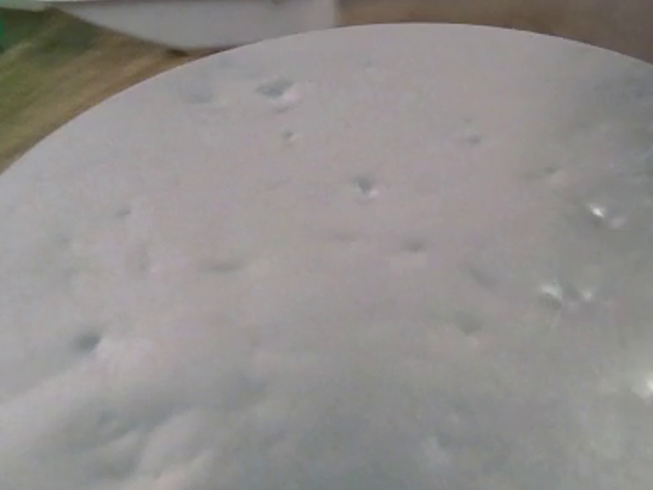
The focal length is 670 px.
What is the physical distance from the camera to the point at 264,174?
67 millimetres

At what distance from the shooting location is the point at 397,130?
2.74 inches

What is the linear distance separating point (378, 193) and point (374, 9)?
181 millimetres

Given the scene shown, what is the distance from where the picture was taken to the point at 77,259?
0.06 meters

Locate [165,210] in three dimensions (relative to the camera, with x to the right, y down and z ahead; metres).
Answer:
(-0.015, -0.003, 0.066)

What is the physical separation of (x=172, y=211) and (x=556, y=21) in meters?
0.19

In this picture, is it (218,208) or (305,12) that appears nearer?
(218,208)

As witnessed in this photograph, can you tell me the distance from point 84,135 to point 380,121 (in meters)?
0.03

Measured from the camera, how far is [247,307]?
57mm

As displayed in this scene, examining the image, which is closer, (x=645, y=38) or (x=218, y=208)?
(x=218, y=208)

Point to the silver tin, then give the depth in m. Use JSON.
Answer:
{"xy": [400, 349], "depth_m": 0.053}

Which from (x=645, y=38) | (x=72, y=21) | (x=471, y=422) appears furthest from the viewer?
(x=72, y=21)

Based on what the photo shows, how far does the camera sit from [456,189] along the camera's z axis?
63 mm

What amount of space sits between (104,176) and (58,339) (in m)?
0.02

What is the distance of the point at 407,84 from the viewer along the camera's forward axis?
0.07 m

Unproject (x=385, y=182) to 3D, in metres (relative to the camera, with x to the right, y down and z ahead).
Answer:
(0.006, -0.006, 0.064)

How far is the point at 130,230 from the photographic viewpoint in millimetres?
64

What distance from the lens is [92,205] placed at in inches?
2.64
